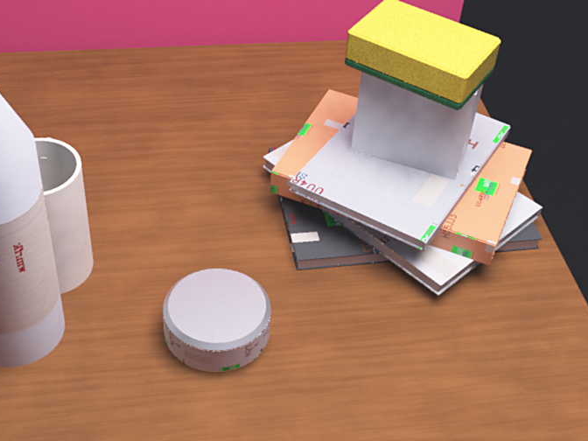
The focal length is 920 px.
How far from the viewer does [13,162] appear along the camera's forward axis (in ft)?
1.949

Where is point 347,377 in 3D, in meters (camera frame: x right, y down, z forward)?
(0.042, 0.124, 0.725)

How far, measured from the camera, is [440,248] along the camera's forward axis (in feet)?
2.620

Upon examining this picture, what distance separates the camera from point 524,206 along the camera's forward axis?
847 mm

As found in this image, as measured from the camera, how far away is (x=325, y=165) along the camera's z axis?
0.816m

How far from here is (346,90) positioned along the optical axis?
100.6 cm

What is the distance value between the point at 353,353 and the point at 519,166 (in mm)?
248

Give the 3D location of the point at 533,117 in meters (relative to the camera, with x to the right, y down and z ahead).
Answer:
(0.586, -0.252, 2.256)

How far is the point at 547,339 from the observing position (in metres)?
0.767

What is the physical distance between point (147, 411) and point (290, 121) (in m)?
0.380

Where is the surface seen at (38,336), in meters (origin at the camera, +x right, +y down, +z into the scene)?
(-0.194, 0.088, 0.703)

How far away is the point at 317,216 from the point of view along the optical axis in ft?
2.749

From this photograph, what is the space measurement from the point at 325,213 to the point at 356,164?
0.179 ft

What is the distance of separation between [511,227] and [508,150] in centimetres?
8.3

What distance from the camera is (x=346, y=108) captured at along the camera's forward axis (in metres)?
0.897

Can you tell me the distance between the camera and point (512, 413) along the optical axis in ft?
2.331

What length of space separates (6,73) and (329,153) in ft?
1.270
